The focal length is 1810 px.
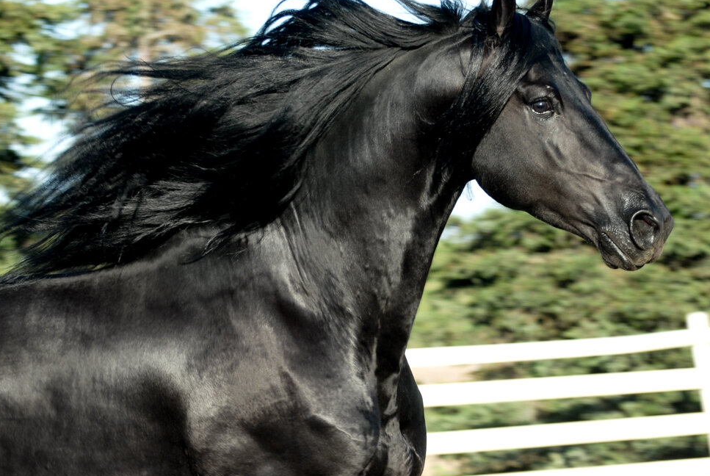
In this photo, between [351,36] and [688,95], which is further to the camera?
[688,95]

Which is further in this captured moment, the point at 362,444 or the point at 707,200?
the point at 707,200

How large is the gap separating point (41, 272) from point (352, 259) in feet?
3.18

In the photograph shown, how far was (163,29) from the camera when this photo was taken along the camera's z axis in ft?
43.7

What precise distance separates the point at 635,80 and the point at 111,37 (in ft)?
12.3

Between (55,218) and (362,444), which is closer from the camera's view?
(362,444)

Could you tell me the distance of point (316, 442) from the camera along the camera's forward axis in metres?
4.51

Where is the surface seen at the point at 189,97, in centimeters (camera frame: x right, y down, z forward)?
(-48, -41, 530)

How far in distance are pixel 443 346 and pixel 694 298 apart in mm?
1806

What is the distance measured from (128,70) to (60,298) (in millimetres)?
887

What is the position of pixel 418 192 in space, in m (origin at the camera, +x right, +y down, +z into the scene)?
(0.17, -0.12, 4.83)

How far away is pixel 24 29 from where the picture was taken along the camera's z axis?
38.7 ft

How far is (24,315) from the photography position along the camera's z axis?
494 centimetres

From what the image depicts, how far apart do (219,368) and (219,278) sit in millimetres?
316

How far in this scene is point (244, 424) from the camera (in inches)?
179

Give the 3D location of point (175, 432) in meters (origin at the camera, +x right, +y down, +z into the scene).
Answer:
(-0.46, 0.50, 4.65)

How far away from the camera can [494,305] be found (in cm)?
1278

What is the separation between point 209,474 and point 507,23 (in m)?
1.40

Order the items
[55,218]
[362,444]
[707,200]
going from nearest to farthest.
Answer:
1. [362,444]
2. [55,218]
3. [707,200]

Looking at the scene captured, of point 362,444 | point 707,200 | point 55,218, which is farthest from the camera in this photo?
point 707,200

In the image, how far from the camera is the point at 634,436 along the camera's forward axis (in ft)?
38.0

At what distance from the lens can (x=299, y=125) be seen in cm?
503

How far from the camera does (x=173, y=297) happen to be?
15.9 ft
